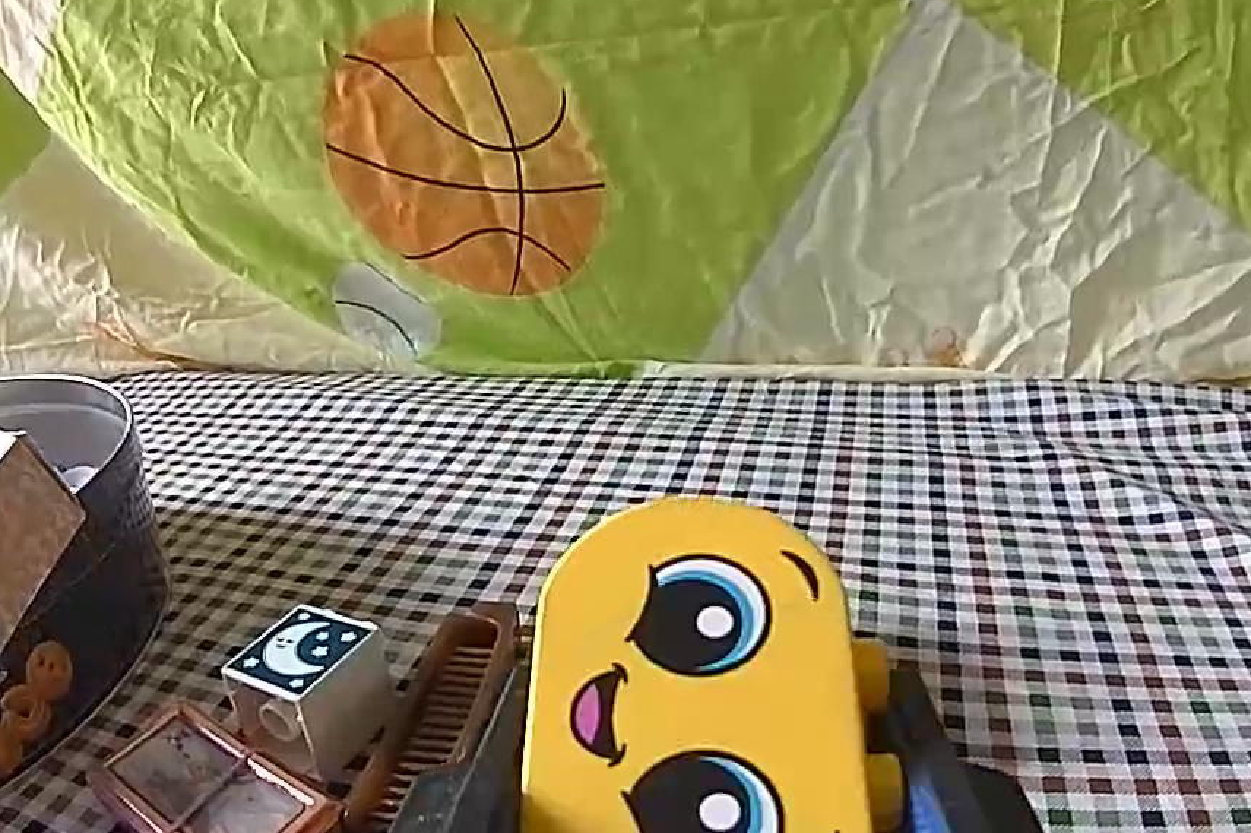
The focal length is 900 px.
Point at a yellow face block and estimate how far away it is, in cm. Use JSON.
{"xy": [696, 795], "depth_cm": 9.0}
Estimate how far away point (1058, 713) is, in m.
0.247
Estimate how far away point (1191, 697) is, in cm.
24.7
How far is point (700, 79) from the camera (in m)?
0.416
